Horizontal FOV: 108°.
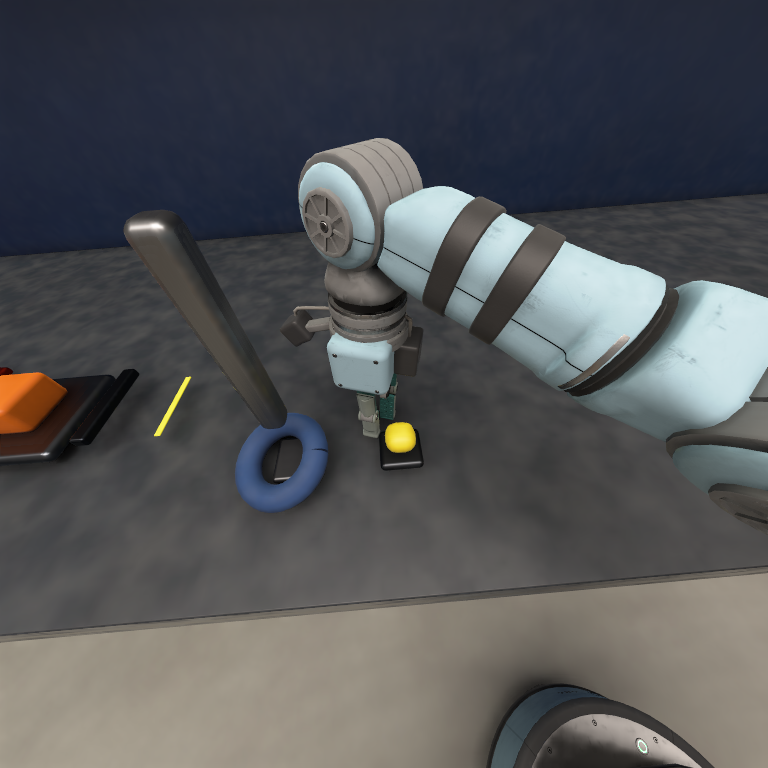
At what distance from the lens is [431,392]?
1.296 feet

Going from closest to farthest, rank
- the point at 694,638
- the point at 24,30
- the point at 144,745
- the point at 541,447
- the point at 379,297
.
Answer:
the point at 379,297 → the point at 541,447 → the point at 24,30 → the point at 144,745 → the point at 694,638

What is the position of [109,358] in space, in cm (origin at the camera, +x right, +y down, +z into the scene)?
(-48.2, -4.5, 48.2)

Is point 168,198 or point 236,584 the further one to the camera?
point 168,198

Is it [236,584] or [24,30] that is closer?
[236,584]

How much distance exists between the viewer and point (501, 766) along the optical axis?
1.969 feet

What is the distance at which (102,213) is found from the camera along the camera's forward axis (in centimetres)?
75.0

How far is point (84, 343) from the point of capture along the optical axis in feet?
1.689

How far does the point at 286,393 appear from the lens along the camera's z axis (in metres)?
0.408

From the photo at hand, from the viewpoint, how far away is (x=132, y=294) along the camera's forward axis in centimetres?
62.7

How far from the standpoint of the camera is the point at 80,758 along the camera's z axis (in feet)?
2.415

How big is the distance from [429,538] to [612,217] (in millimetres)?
994

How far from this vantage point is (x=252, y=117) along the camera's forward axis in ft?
2.070

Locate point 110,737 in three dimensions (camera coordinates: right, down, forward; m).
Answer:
(-0.754, 0.975, 0.757)

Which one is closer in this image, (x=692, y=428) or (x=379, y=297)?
(x=692, y=428)

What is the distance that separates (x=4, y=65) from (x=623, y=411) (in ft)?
3.840

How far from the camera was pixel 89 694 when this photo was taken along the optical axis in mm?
813

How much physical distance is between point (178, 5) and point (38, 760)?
5.961 feet

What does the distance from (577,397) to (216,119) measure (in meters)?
0.920

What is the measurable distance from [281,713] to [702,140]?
1924mm

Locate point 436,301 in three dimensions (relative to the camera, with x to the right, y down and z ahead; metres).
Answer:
(0.030, -0.047, 0.156)

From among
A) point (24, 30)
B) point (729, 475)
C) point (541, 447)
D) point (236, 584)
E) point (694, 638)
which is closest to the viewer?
point (729, 475)

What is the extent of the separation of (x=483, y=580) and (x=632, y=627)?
106.8 cm
